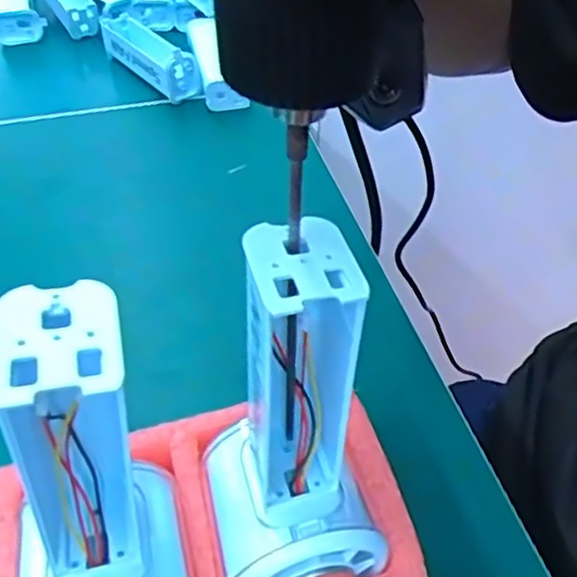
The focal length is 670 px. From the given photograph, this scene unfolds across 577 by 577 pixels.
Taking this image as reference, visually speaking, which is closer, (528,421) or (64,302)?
(64,302)

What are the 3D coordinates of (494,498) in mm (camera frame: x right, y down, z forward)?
(89, 90, 287)

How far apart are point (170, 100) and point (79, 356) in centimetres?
41.2

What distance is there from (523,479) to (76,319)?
28.5cm

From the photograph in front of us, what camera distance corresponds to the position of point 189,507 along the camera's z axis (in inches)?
9.89

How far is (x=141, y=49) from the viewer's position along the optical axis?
1.715 feet

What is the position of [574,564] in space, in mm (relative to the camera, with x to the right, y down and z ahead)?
(134, 129, 311)

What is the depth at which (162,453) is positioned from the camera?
0.872 ft

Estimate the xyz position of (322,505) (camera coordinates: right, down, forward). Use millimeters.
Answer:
(11, 70, 221)

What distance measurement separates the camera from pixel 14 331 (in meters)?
0.149

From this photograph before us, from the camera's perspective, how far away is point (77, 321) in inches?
6.00

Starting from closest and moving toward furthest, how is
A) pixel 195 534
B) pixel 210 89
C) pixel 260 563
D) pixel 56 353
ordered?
pixel 56 353
pixel 260 563
pixel 195 534
pixel 210 89

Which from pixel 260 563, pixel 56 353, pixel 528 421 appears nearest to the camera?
pixel 56 353

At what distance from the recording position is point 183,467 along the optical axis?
261mm

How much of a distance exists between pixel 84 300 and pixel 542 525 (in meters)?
0.271

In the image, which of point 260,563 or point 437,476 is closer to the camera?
point 260,563

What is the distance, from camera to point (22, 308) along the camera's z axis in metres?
0.153

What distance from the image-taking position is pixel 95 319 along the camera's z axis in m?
0.153

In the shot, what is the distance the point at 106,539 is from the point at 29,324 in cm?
9.4

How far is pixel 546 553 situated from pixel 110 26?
49.0 cm

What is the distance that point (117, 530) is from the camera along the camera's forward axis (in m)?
0.215

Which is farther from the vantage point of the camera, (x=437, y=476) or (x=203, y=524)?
(x=437, y=476)

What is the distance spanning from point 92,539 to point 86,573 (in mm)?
11
